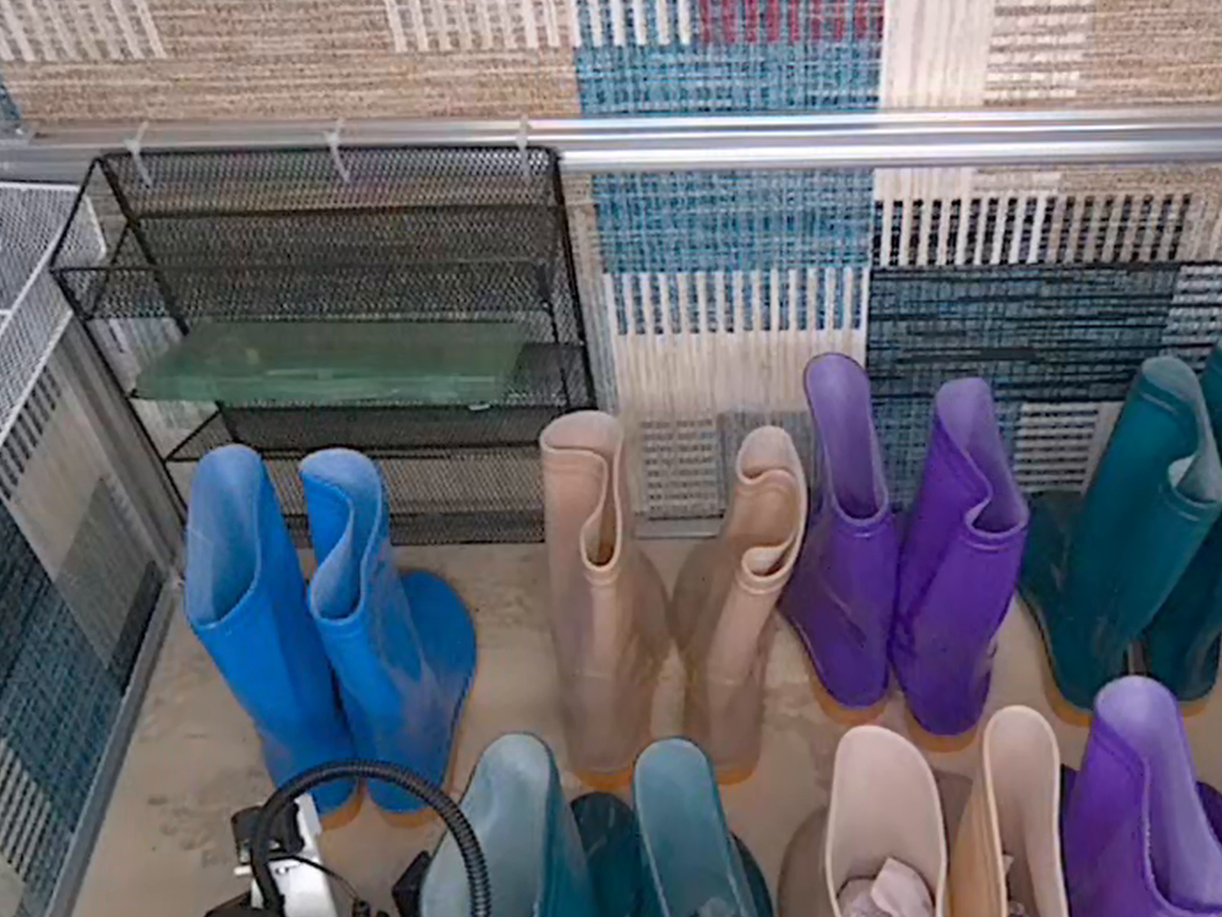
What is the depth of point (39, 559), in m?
1.044
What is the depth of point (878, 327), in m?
1.126
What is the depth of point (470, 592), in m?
1.191
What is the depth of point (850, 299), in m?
1.095
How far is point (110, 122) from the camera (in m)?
0.950
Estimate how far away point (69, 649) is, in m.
1.093
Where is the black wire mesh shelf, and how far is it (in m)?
(422, 313), 1.096 m
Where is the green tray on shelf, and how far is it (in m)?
(221, 363), 0.997 m
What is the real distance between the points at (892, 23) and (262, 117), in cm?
44.8
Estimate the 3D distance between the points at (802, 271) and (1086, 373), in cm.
27.0
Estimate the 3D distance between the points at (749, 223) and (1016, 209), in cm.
20.7
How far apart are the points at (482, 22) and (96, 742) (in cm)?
66.6
